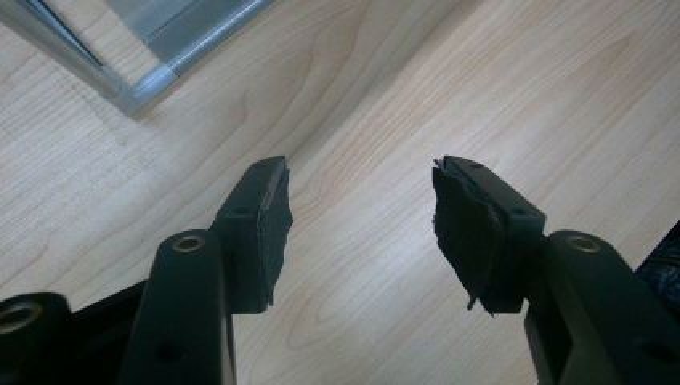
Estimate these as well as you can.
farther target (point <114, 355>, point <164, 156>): Point <164, 156>.
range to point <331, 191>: 0.211 meters.
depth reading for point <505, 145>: 0.232 meters.
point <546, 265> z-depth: 0.074 meters.
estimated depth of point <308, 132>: 0.212 meters.
